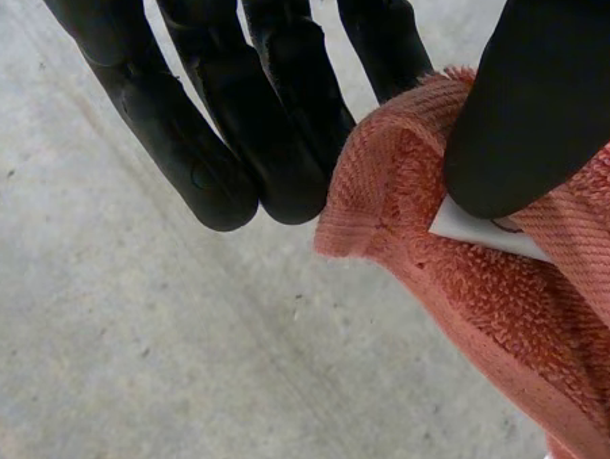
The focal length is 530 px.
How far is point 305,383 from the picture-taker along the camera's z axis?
0.736 meters

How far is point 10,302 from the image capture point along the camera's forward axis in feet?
2.262

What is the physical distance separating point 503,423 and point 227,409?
418 mm

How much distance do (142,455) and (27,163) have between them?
417 millimetres

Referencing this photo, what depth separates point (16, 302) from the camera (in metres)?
0.691

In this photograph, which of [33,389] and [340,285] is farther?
[340,285]

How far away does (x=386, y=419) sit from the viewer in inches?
29.42

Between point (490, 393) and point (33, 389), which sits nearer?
point (33, 389)

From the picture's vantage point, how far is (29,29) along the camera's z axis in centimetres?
81.0

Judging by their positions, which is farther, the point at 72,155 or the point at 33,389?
the point at 72,155

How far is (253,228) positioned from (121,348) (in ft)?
0.792

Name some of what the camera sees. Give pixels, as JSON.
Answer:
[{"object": "small white label", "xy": [474, 228]}]

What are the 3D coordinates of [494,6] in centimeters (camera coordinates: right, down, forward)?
(36.6, -43.3, 99.7)

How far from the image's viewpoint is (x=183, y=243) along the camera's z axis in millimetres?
764

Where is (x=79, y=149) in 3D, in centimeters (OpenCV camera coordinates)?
(-31.6, -11.2, 77.4)

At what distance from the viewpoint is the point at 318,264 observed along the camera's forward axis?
2.618 feet

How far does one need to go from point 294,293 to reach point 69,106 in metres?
0.420

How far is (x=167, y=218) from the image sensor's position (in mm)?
770
